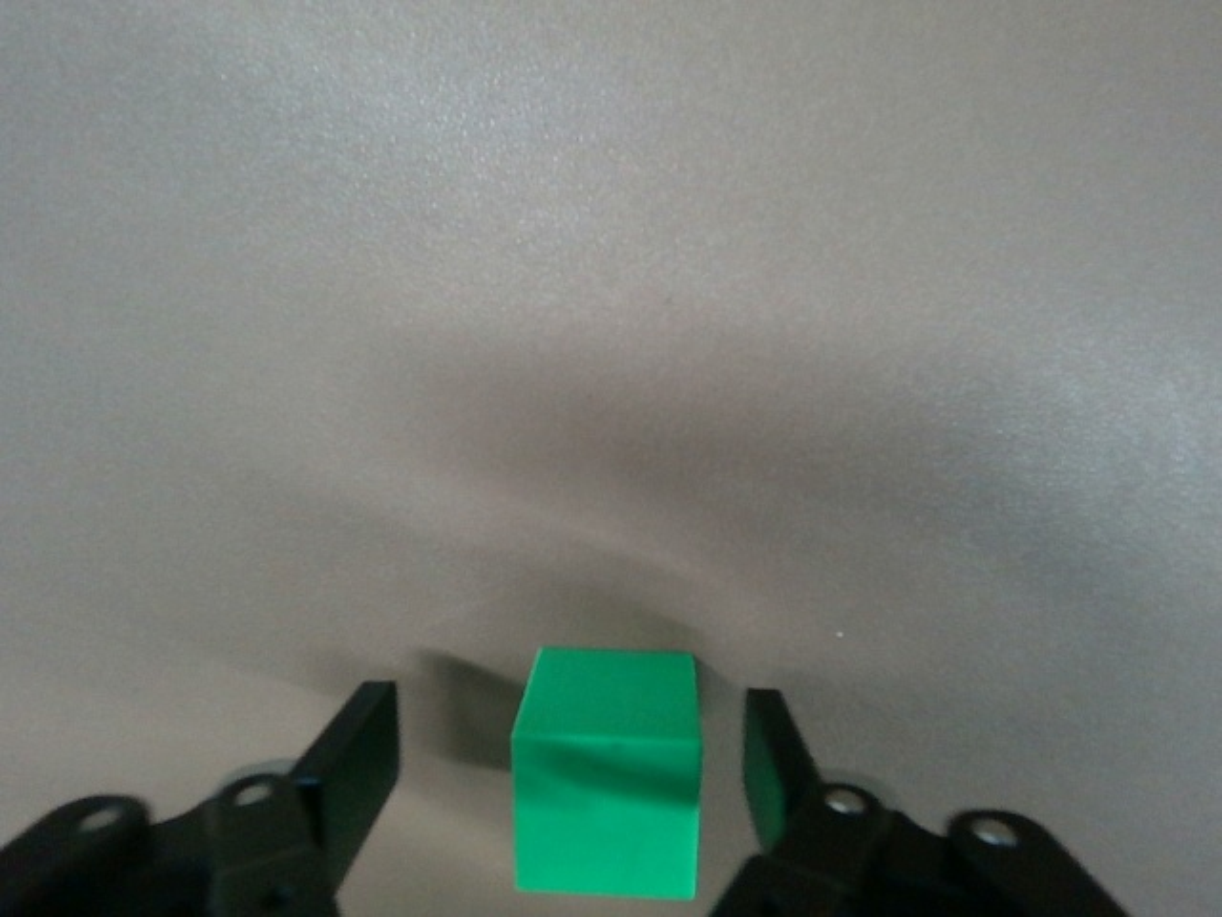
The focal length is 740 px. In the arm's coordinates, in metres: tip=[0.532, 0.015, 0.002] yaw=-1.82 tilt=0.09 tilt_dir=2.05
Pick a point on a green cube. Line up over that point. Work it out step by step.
Green cube: at (606, 805)
Where the gripper would land: (570, 746)
Gap right in the image ≈ 0.011 m
Gap up in the image ≈ 0.008 m (measured in the arm's xy plane; from this camera angle, the point appears below the landing spot)
Image right, in the arm's axes = (cos(yaw), sin(yaw)) = (cos(-1.82), sin(-1.82)) = (-0.247, -0.969)
Image up, in the arm's axes = (-sin(yaw), cos(yaw)) = (0.969, -0.247)
Move = gap right · image right + gap up · image up = 0.011 · (-0.247, -0.969) + 0.008 · (0.969, -0.247) = (0.005, -0.013) m
Target = tip + move = (0.532, 0.015) + (0.005, -0.013) = (0.537, 0.002) m
Distance to move = √(0.005² + (-0.013)²) = 0.014 m
Lined up to begin with (within 0.02 m)? 0.014 < 0.02, so yes
